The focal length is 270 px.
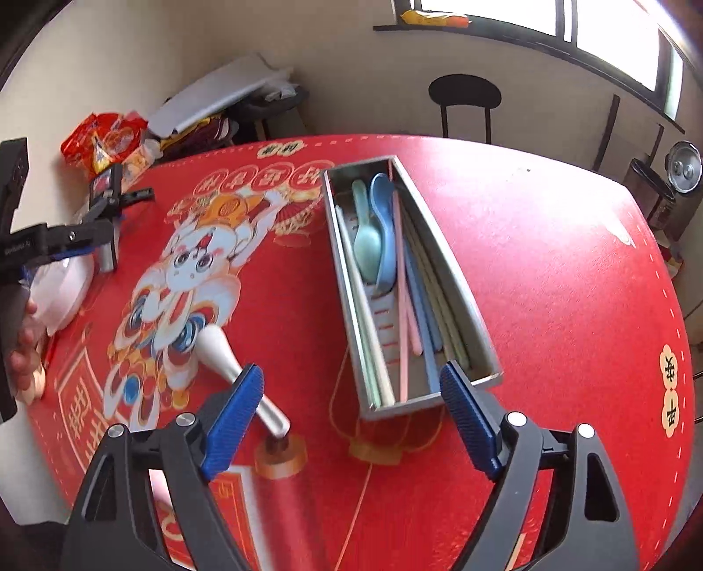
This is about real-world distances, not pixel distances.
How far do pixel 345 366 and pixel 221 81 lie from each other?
1175 millimetres

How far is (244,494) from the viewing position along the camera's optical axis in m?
0.17

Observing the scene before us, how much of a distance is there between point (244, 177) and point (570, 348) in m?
0.53

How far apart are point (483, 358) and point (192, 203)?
501mm

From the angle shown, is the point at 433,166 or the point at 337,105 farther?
the point at 337,105

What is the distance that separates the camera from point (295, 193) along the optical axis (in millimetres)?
365

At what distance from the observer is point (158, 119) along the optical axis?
2.135 ft

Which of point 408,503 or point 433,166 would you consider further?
point 433,166

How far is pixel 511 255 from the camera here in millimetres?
253

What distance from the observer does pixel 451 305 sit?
8.80 inches

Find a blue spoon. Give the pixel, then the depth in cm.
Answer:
(383, 207), 29.0 cm

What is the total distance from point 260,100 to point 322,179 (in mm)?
841

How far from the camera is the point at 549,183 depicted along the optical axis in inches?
12.20

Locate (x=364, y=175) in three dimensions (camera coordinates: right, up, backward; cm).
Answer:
(1.8, 15.0, -32.3)

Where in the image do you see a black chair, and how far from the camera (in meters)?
(464, 91), 0.618 meters

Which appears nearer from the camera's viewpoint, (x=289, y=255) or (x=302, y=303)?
(x=302, y=303)

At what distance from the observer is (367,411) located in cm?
15.9

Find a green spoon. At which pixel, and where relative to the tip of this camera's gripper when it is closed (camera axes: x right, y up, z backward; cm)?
[366,239], offset (1.6, 8.9, -13.7)

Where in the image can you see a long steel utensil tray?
(443,264)

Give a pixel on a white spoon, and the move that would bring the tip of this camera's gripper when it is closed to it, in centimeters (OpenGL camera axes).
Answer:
[233,364], offset (-10.7, -2.9, -9.4)

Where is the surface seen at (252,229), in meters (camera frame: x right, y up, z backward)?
(-0.129, 0.083, -0.336)

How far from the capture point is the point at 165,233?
15.10 inches
